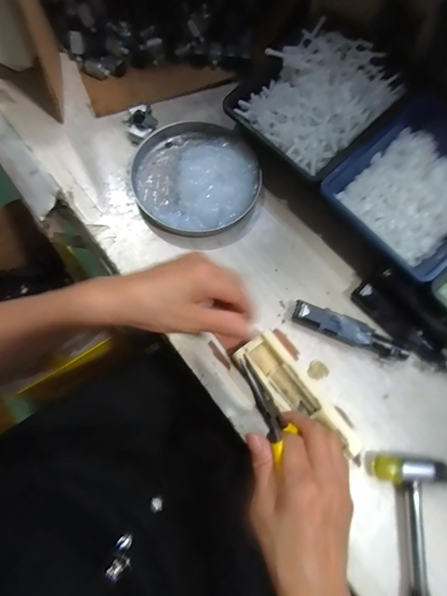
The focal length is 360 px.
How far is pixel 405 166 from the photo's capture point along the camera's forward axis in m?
0.411

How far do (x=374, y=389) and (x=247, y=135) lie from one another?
324 mm

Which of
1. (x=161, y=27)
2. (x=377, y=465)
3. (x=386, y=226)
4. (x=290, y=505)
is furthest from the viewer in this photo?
(x=161, y=27)

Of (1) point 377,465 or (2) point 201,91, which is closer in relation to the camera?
(1) point 377,465

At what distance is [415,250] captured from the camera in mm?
386

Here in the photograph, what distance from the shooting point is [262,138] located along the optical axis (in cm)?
41.0

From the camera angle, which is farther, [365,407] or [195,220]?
[195,220]

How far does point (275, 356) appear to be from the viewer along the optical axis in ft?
1.179

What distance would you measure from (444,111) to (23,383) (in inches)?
30.53

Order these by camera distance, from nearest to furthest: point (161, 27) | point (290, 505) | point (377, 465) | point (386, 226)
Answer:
1. point (290, 505)
2. point (377, 465)
3. point (386, 226)
4. point (161, 27)

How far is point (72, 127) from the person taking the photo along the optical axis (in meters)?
0.449

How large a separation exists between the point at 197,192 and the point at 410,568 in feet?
1.337

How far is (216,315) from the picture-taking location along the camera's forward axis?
274 mm

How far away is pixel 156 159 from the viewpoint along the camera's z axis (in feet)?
1.424

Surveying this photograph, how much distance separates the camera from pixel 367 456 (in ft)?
1.142

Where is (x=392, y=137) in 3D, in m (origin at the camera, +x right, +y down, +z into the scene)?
(0.189, -0.178, 0.406)

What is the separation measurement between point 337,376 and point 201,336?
5.66 inches

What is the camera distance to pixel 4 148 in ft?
1.442

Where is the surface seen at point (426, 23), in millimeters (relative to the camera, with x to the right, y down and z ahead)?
(204, -275, 365)

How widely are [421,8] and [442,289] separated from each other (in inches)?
11.00

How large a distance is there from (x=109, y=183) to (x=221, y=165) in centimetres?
13.2

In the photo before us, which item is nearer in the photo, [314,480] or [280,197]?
[314,480]

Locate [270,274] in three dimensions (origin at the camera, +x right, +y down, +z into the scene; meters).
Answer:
(0.052, -0.026, 0.404)
